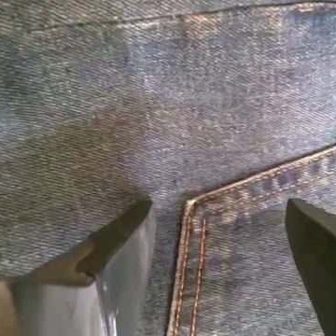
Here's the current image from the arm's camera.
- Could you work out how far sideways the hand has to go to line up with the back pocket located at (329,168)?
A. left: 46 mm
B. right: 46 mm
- B
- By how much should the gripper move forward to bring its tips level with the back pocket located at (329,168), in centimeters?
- 2.0 cm
